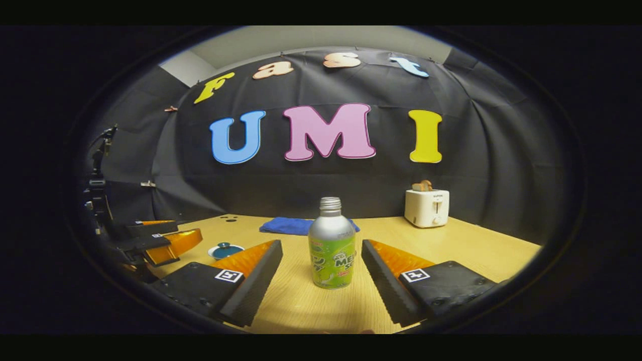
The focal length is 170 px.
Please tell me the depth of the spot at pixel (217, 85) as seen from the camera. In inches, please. Looks like 22 in.
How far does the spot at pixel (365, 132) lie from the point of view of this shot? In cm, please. Maybe 59 cm.
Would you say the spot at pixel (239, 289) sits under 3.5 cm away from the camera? No
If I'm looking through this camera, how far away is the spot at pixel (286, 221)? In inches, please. Maybe 25 in.
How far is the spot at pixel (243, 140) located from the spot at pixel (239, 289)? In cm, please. It comes to 70 cm.
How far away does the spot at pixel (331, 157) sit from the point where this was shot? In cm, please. I'd say 62 cm.
